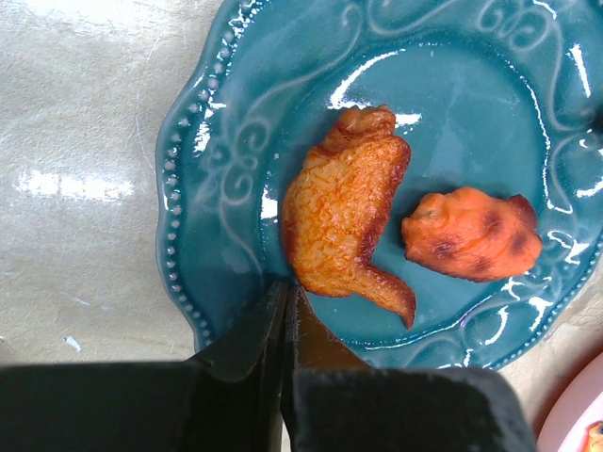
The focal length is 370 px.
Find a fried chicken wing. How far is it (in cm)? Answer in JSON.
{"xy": [337, 201], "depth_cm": 12.7}
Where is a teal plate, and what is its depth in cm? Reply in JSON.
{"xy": [491, 84], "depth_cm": 14.7}
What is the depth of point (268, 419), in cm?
6.2
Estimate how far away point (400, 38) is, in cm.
12.8
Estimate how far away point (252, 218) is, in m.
0.137
